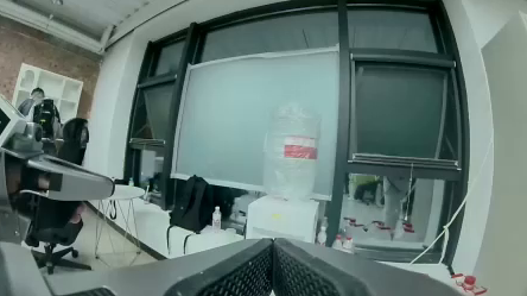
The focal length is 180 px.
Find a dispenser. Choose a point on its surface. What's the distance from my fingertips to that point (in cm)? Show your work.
Where the fingertips would meet: at (262, 234), depth ≈ 10.7 cm
Dispenser: at (285, 216), depth ≈ 73.9 cm
Forward = object depth - fingertip depth = 73.9 - 10.7 = 63.2 cm
Right of the fingertips ≈ 5.8 cm
Down from the fingertips ≈ 23.4 cm
Straight-line distance = √(forward² + right² + down²) = √(63.2² + 5.8² + 23.4²) = 67.6 cm
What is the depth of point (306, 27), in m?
1.489
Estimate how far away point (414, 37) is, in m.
1.163
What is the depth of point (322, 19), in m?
1.444
